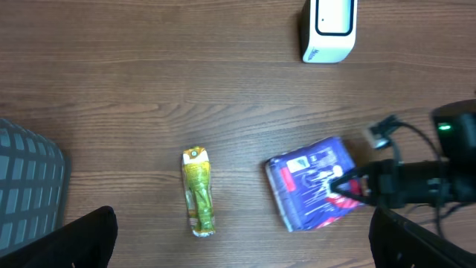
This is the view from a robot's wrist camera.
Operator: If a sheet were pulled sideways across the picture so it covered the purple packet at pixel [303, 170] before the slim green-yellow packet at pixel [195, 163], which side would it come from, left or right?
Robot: right
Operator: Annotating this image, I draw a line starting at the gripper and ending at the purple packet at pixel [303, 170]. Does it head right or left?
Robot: right
